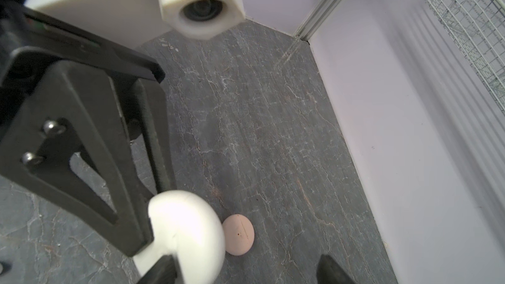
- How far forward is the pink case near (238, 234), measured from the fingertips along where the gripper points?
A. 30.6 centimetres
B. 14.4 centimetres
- B
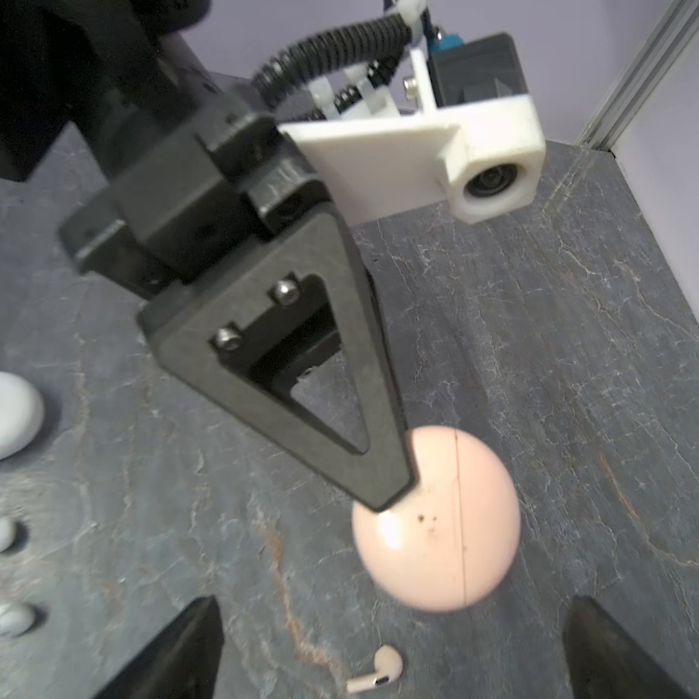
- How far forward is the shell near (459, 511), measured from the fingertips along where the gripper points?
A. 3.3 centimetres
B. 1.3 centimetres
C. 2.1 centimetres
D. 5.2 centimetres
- A
